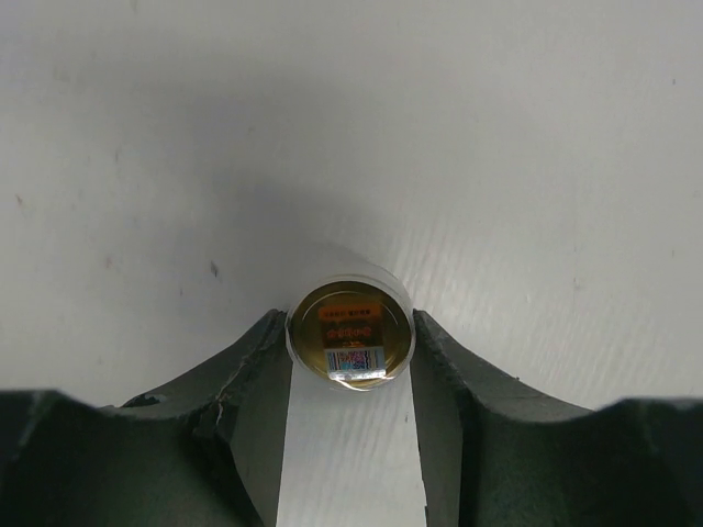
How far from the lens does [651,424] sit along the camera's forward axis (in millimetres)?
32

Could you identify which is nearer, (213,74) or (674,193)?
(213,74)

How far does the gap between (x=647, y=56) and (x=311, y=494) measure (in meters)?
0.206

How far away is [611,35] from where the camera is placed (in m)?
0.155

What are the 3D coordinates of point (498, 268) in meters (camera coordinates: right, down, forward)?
(0.054, 0.000, 0.160)

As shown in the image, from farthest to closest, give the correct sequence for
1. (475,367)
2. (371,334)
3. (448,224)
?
(448,224), (371,334), (475,367)

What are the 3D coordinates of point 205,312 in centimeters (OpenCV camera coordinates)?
(-5.1, 1.5, 15.0)

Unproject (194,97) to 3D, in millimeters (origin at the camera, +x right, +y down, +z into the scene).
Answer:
(-52, -56, 141)

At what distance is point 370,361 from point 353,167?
66 mm

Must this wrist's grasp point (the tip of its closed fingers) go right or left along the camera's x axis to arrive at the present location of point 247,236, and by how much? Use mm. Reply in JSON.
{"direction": "left", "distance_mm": 36}

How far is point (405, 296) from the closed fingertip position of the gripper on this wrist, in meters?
0.021

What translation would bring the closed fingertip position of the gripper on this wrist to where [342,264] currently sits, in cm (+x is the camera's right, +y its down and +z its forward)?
(-0.4, -1.9, 0.4)

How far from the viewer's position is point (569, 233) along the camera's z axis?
0.530 ft

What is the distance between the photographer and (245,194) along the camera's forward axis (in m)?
0.147

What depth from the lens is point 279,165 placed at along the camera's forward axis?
0.147 m

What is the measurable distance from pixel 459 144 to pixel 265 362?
10.3cm

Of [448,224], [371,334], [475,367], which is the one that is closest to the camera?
[475,367]

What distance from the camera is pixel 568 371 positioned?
0.168 meters

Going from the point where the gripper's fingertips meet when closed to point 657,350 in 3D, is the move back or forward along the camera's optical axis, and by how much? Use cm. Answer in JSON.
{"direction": "forward", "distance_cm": 2.2}

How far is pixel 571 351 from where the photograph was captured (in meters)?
0.167

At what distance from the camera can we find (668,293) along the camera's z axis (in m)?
0.169

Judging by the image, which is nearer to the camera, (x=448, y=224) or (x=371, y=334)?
(x=371, y=334)

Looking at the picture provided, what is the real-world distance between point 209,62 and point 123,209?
5.6 centimetres

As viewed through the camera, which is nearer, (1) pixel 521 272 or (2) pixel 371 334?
(2) pixel 371 334

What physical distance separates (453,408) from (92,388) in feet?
0.424

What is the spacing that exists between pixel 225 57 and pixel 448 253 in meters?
0.101

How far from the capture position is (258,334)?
0.116 meters
